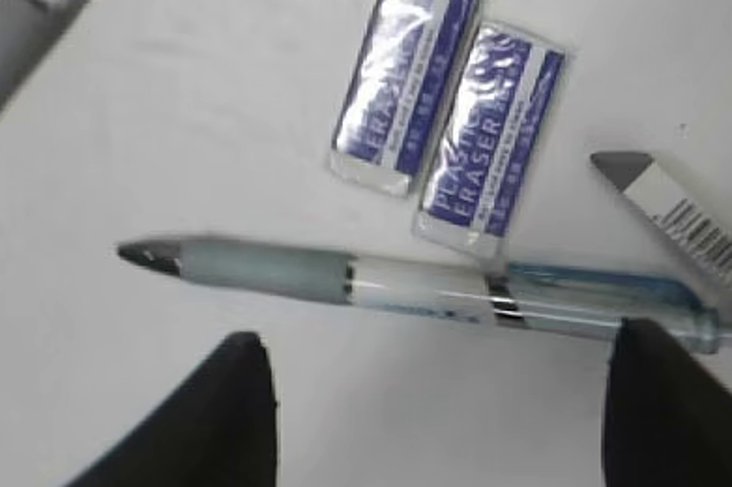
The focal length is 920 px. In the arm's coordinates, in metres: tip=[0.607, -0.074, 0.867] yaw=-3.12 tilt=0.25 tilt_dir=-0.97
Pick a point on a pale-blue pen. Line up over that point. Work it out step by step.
Pale-blue pen: at (412, 285)
Where the gripper would land: (486, 246)
Error right in the picture: about -0.017 m
Error up in the picture: about -0.010 m
Picture right, in the arm's axes = (cos(yaw), sin(yaw)) = (cos(-3.12), sin(-3.12)) = (-1.000, -0.022)
Picture up, in the arm's axes = (-sin(yaw), cos(yaw)) = (0.022, -1.000)
Move = error right * picture right + error up * picture up = -0.017 * (-1.000, -0.022) + (-0.010) * (0.022, -1.000) = (0.017, 0.010) m
New position = tip + move = (0.607, -0.074) + (0.017, 0.010) = (0.624, -0.064) m
Length of the move = sqrt(0.017^2 + 0.010^2) = 0.01972 m
Lined up already (within 0.02 m)? 0.01972 < 0.02, so yes
